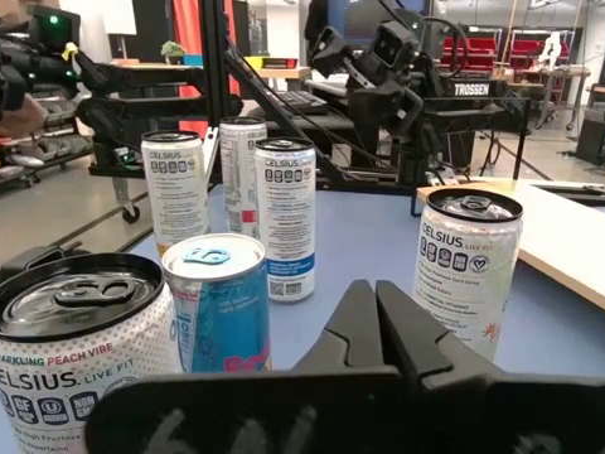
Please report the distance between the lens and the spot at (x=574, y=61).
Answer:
158.0 in
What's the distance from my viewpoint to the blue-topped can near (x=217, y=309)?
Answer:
8.1 in
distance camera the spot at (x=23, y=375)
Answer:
5.2 in
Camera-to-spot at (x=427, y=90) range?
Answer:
26.3 in
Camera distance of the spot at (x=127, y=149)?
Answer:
38.5 in
